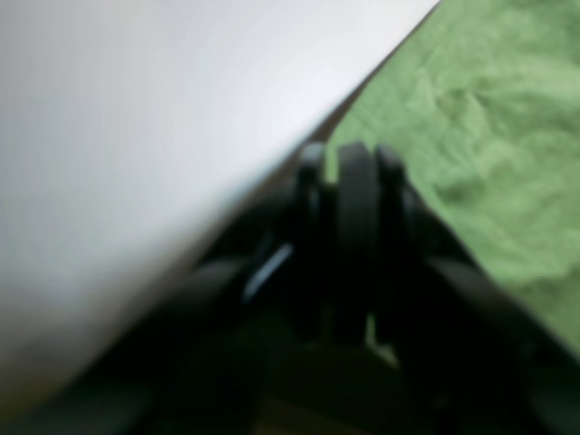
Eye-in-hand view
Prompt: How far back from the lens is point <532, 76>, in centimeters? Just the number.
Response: 25.3

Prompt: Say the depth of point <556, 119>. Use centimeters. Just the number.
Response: 25.1

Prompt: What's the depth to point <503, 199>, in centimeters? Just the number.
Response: 22.9

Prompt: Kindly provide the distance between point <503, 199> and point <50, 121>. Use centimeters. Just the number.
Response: 19.9

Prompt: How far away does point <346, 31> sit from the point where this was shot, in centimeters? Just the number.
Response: 22.4

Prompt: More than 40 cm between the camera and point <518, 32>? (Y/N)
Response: N

